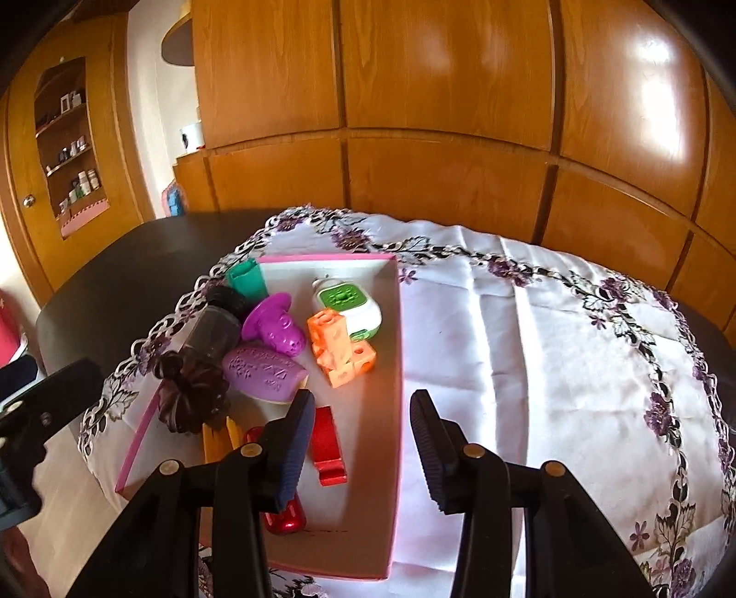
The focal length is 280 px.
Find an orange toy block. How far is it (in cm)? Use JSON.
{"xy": [364, 353], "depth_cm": 21.8}
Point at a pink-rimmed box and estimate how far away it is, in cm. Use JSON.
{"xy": [346, 540], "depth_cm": 13.2}
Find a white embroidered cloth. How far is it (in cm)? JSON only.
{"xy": [553, 356], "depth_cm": 24.0}
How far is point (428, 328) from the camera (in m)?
0.271
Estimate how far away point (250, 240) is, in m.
0.447
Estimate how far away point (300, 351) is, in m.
0.235
